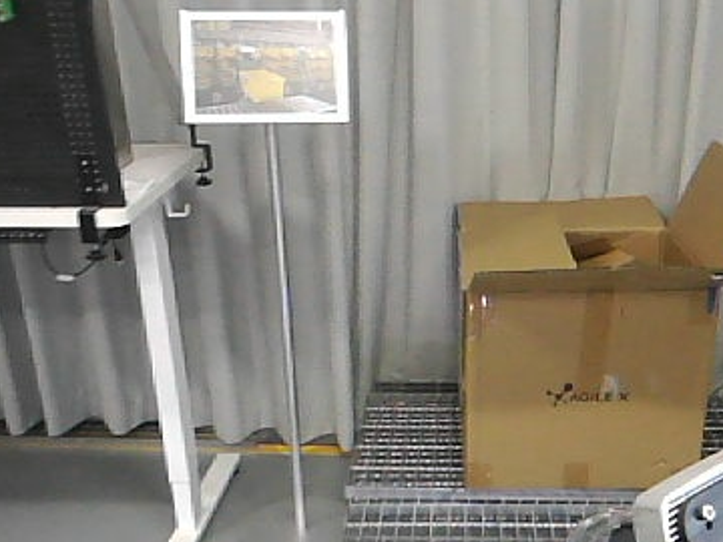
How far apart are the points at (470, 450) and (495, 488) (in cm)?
10.8
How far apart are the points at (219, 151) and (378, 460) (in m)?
0.85
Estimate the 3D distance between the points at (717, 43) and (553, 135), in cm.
43.4
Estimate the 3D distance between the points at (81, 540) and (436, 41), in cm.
145.2
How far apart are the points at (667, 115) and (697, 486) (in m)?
2.19
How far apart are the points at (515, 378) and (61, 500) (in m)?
1.25
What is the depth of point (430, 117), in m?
2.36
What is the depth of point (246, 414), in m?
2.70
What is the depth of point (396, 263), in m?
2.59
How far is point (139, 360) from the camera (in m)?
2.67
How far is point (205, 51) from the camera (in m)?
1.87
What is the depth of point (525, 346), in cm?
197.0
